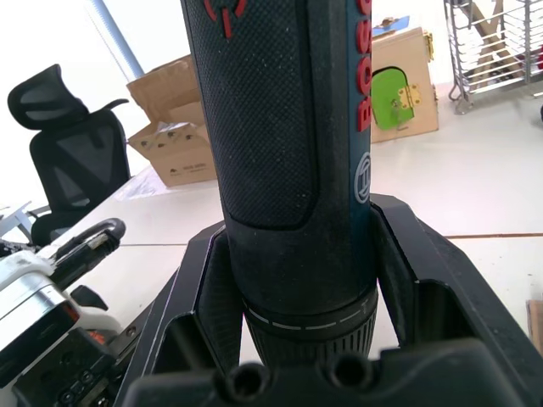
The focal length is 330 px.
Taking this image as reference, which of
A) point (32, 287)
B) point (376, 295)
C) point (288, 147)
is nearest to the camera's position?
point (288, 147)

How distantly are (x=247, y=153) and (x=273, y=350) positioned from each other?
52mm

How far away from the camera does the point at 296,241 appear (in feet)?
0.22

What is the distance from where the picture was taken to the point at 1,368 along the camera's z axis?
0.385 ft

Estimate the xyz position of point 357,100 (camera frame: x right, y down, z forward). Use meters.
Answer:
(0.016, -0.019, 0.062)

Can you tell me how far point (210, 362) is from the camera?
0.216ft

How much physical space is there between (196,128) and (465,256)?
504 millimetres

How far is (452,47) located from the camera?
0.41 m

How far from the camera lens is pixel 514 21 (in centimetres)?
37.1

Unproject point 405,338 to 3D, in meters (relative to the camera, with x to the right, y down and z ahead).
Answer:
(0.026, 0.027, 0.066)

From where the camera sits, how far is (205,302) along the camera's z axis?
6.5 cm

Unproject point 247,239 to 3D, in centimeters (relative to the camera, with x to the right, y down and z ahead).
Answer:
(-0.6, 0.8, 7.1)

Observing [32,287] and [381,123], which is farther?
[381,123]

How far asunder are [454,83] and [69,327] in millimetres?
513

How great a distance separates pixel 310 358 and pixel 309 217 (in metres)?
0.04

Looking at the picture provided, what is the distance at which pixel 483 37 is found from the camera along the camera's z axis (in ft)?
1.28

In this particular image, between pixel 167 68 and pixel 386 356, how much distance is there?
67.0 centimetres

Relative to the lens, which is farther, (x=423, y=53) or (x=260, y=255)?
(x=423, y=53)

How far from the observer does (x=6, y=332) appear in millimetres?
120

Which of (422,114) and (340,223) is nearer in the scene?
(340,223)

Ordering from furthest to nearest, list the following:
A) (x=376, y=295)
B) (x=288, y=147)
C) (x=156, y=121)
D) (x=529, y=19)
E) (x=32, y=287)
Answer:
1. (x=156, y=121)
2. (x=529, y=19)
3. (x=32, y=287)
4. (x=376, y=295)
5. (x=288, y=147)

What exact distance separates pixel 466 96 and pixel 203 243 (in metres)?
0.45

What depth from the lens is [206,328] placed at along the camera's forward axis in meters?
0.06
